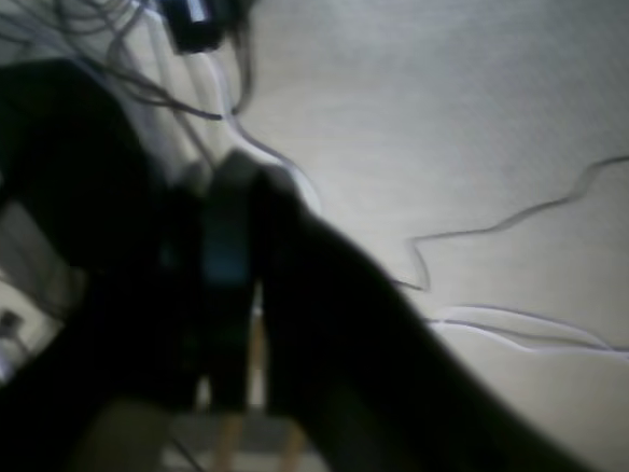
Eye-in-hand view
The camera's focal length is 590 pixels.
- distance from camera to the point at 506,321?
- About 45.7 cm.
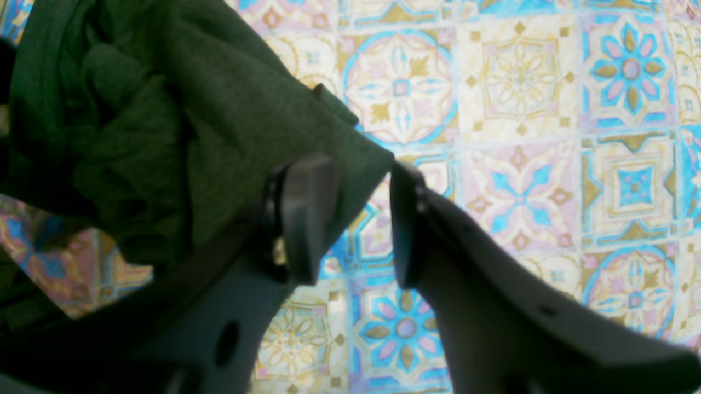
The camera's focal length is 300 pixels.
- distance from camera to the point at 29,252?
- About 21.3 cm.
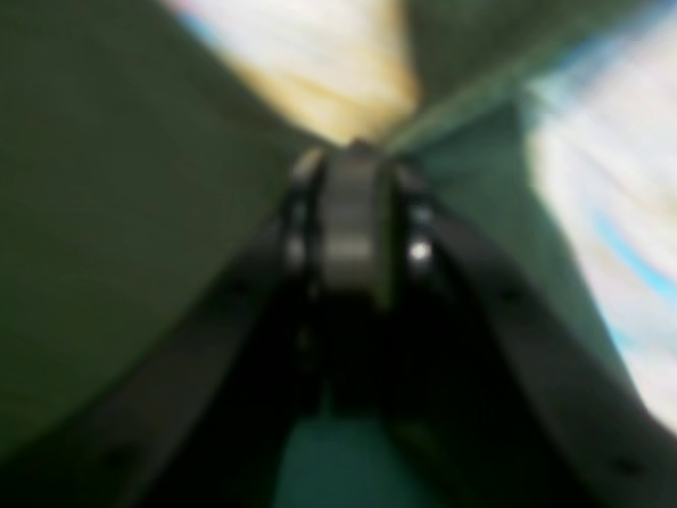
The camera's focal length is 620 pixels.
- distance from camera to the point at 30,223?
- About 16.1 cm.
